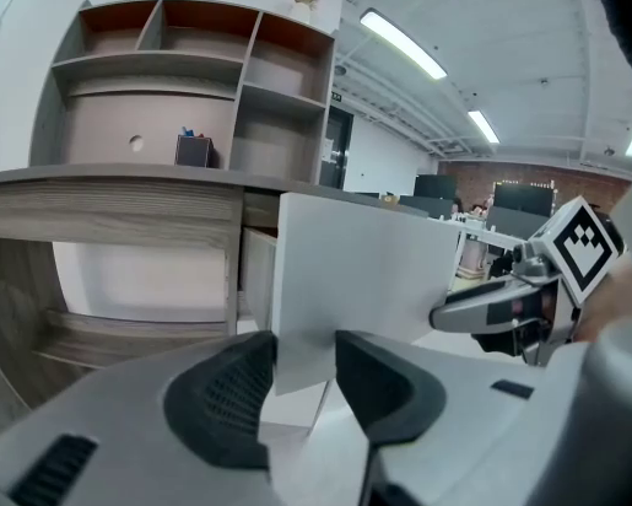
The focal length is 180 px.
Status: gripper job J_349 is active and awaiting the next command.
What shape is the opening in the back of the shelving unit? The opening is round.
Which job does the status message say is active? J_349
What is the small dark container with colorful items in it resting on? It is resting on the desk, in front of the shelving unit's back panel.
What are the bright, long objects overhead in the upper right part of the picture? They are ceiling lights.
Range to the spot at pixel <465, 166>? I'd estimate 346.2 cm.
Can you tell how far the panel @ <363, 274> is from the camera? Roughly 10.0 cm from the viewpoint.
Compare the spot at pixel <316, 307> with the spot at pixel <410, 152>: which one is closer to the camera? Looks like the spot at pixel <316, 307>.
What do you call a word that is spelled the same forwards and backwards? A palindrome
